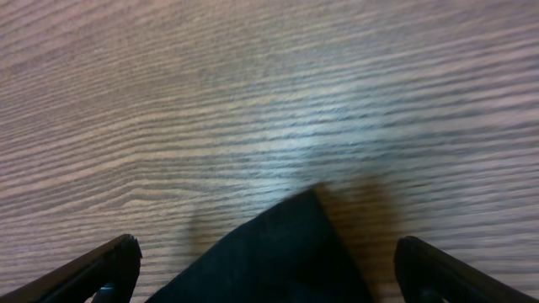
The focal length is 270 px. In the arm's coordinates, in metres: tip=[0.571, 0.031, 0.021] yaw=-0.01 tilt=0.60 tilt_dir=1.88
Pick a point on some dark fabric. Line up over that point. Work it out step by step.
Dark fabric: at (280, 261)
Spot straight below the gripper: (279, 238)
Offset right in the image ≈ 0.000 m
Offset up in the image ≈ -0.010 m
Image right, in the arm's axes = (cos(yaw), sin(yaw)) = (cos(-0.01), sin(-0.01)) = (1.000, -0.010)
Image up, in the arm's axes = (-sin(yaw), cos(yaw)) = (0.010, 1.000)
Move = offset right · image right + offset up · image up = 0.000 · (1.000, -0.010) + (-0.010) · (0.010, 1.000) = (0.000, -0.010) m
New position = tip + move = (0.571, 0.031) + (0.000, -0.010) = (0.571, 0.021) m
Length of the move = √(0.000² + (-0.010)²) = 0.010 m
Already lined up (within 0.02 m)? 0.010 < 0.02, so yes
